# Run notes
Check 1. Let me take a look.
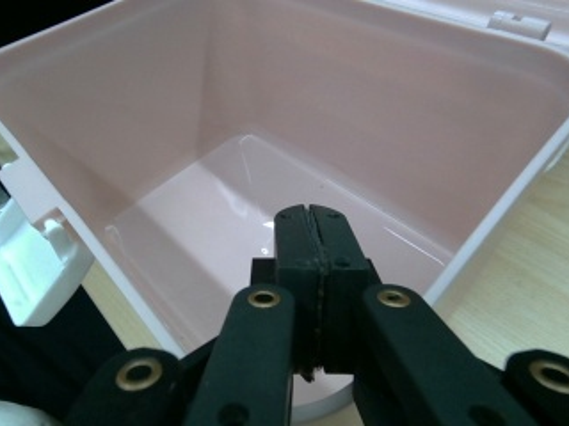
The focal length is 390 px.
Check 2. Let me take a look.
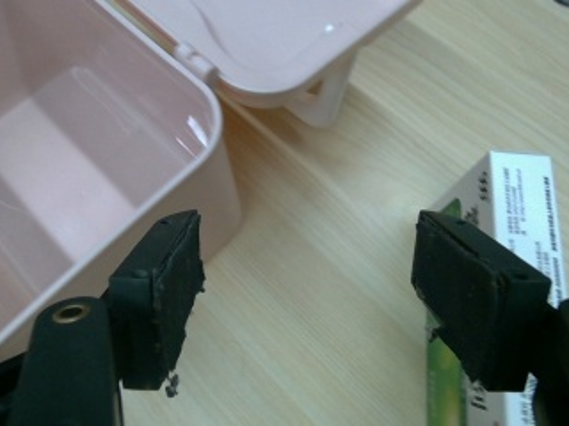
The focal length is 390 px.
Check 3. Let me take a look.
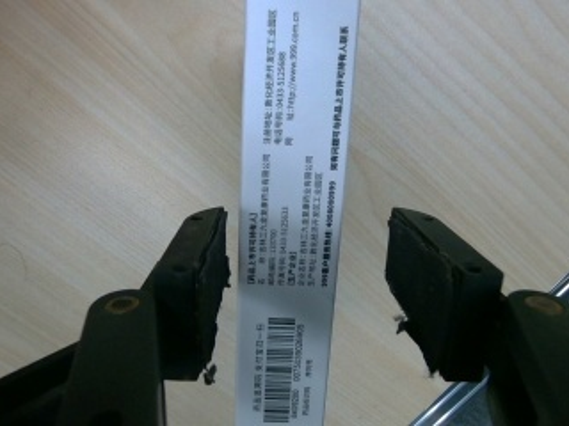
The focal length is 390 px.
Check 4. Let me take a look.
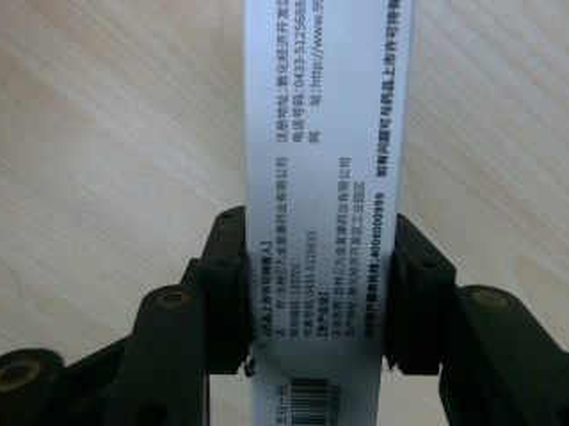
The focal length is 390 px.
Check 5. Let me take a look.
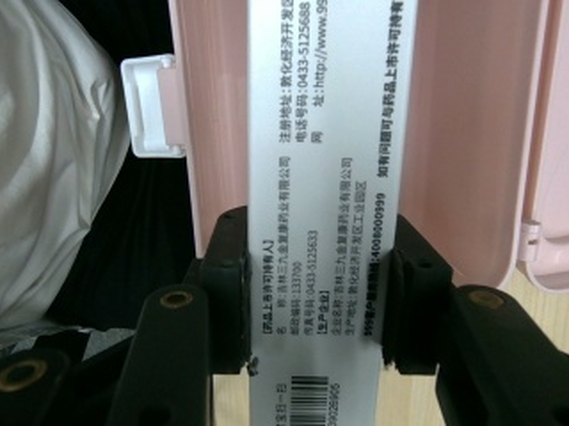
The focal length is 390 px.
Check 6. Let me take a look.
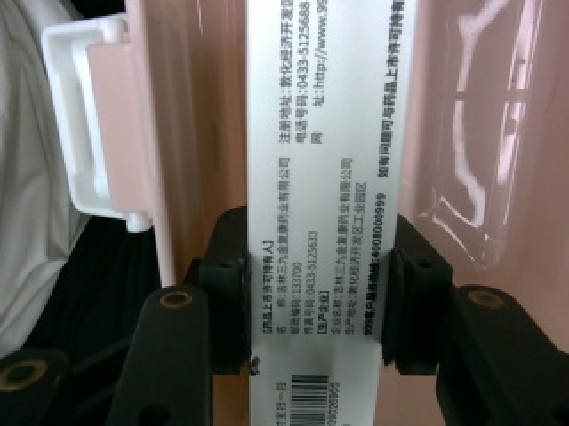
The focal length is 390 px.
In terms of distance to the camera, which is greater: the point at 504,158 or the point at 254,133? point at 504,158
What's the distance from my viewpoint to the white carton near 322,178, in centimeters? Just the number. 6.4
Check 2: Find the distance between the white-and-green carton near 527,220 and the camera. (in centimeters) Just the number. 17.7
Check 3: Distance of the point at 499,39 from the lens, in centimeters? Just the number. 19.0
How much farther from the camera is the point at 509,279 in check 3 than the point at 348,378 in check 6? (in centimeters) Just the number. 14.5
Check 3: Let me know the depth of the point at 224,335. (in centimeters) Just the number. 21.2
